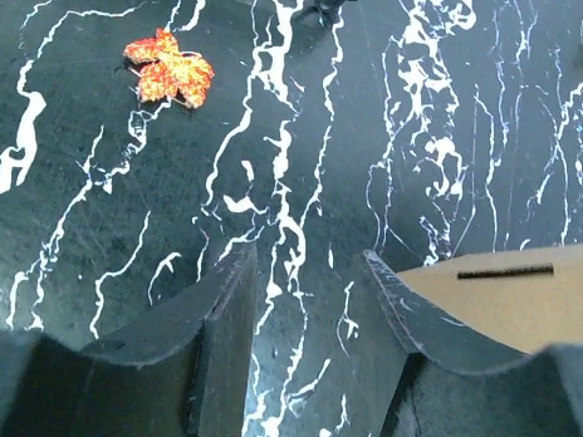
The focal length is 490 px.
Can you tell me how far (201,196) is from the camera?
26.1 cm

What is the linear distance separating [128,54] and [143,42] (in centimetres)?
1.2

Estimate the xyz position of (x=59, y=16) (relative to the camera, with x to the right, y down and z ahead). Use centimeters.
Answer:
(-11.7, -10.2, 24.6)

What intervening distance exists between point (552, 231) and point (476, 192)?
0.246ft

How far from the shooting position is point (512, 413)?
0.142ft

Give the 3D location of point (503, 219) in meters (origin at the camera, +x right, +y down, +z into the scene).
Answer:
(0.150, 0.000, 0.339)

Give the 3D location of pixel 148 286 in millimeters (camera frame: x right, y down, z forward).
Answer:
(-70, 33, 244)

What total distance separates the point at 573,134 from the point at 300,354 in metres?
0.288

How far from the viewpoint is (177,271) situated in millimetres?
251

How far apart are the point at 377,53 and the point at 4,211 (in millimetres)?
234

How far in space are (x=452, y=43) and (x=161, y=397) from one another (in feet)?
1.142

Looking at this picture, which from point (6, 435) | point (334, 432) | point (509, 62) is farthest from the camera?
point (509, 62)

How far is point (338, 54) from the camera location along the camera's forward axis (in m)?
0.307

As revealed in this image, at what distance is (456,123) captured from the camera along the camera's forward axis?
1.103ft

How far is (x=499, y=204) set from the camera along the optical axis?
340mm

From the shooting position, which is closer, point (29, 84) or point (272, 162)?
point (29, 84)

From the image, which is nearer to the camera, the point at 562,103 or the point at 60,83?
the point at 60,83

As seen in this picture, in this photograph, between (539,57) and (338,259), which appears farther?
(539,57)

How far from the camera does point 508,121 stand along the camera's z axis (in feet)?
1.169

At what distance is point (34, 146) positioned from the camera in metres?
0.234

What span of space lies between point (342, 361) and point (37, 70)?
21.8cm

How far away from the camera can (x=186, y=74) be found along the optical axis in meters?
0.259

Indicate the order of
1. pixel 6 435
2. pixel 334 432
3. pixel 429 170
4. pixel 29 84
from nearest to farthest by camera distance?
1. pixel 6 435
2. pixel 29 84
3. pixel 334 432
4. pixel 429 170
